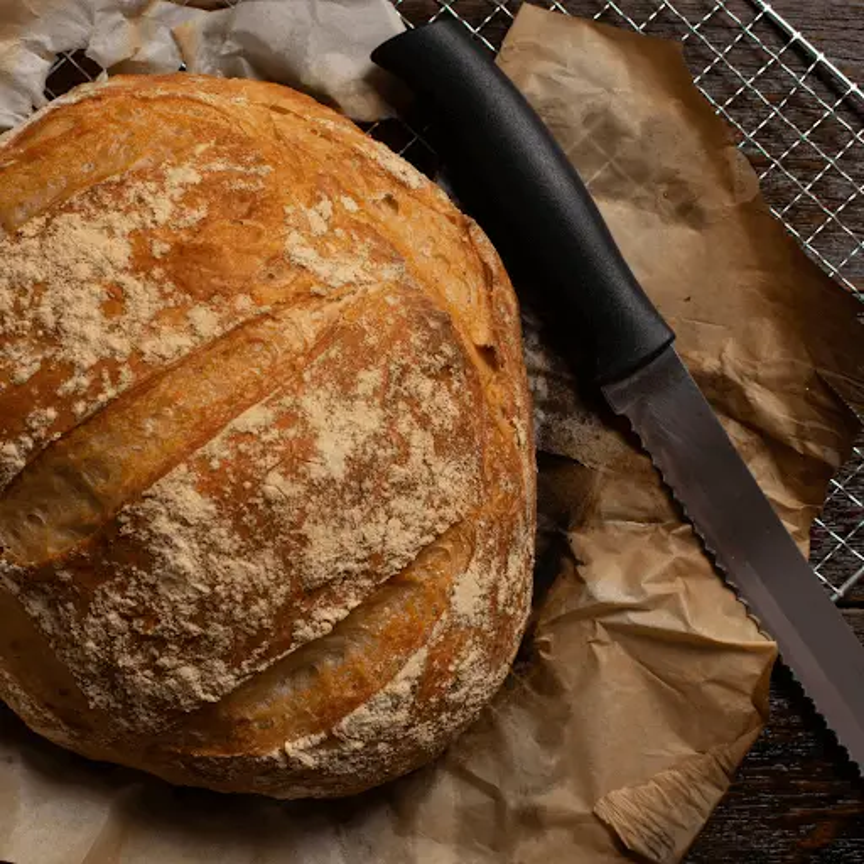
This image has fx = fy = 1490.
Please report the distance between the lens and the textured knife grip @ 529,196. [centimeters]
approximately 45.5 cm
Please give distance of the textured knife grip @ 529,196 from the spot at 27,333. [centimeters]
approximately 15.9 cm
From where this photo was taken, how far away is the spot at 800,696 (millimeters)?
approximately 484 mm
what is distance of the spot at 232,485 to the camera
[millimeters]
approximately 381 mm
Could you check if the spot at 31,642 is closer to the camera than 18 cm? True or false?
false
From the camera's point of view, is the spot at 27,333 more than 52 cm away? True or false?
false
